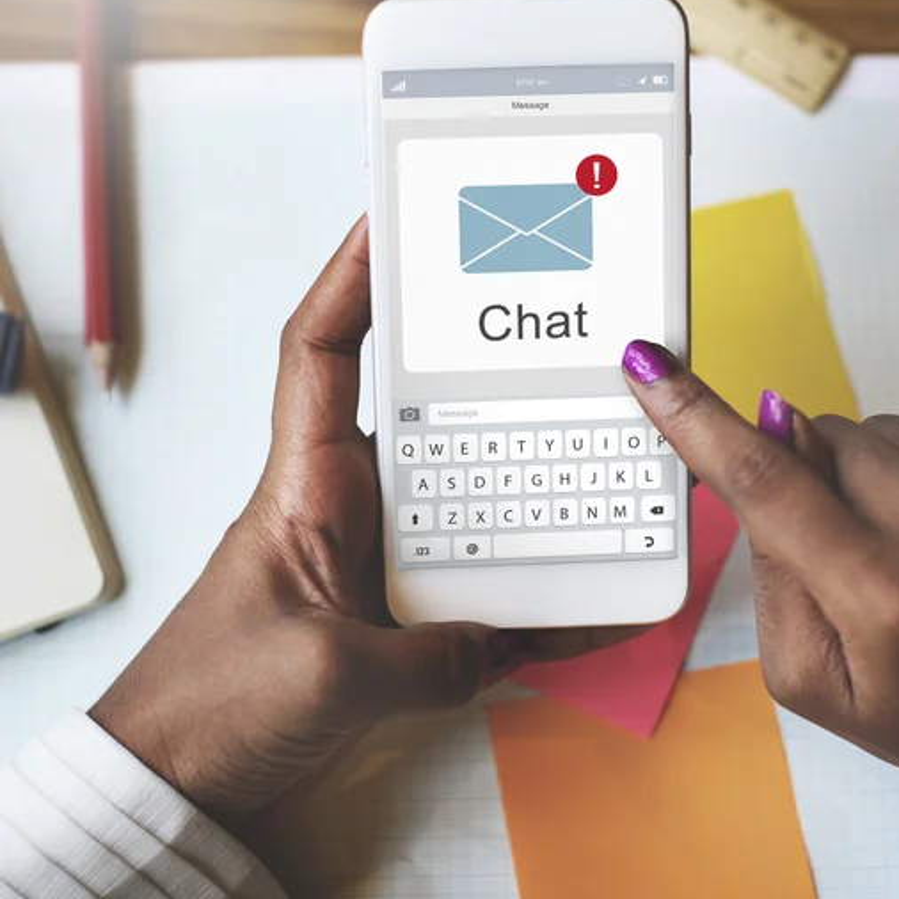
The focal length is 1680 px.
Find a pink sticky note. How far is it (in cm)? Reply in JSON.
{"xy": [649, 654], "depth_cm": 42.8}
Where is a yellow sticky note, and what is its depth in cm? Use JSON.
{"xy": [764, 310], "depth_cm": 44.9}
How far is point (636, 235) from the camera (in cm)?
39.7
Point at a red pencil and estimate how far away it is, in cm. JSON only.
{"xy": [95, 135], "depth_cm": 44.2}
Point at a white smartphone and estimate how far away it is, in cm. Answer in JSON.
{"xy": [530, 301], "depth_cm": 39.7}
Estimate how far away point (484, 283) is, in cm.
39.6
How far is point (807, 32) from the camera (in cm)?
45.8
